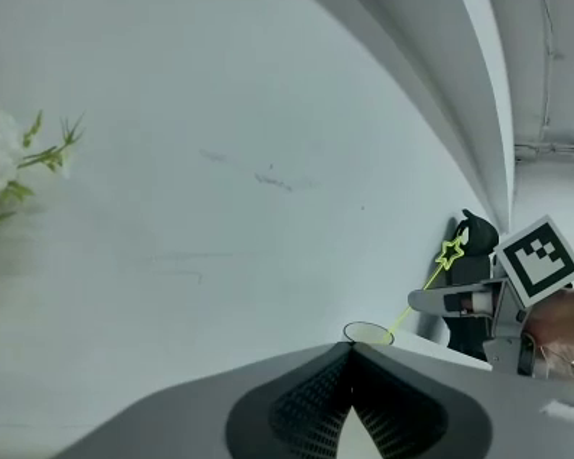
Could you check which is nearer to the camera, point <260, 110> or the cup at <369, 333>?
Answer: Between point <260, 110> and the cup at <369, 333>, the one more in the foreground is point <260, 110>.
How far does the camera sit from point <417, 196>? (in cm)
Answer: In camera coordinates, point <417, 196> has a depth of 47.0 centimeters.
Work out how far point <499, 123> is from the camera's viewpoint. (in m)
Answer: The distance between the lens and point <499, 123> is 0.482 meters.
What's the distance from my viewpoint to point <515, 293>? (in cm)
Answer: The range from the camera to point <515, 293> is 11.7 centimeters.
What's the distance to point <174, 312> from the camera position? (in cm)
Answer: In this image, the depth of point <174, 312> is roughly 21.0 centimeters.
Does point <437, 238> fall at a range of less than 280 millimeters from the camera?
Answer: no
